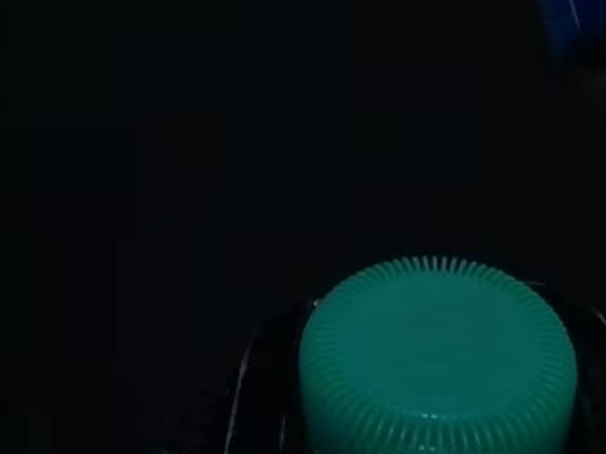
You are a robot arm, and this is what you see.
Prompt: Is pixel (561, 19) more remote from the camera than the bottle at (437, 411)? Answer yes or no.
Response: Yes.

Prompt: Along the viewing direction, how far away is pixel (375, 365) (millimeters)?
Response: 72 mm.

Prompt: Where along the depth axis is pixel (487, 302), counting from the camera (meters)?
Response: 0.078 m.

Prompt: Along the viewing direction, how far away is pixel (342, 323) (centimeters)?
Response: 7.7 cm.

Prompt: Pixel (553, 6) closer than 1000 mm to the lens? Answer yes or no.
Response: Yes.

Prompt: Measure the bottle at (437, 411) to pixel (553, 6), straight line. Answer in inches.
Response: 29.6 in.

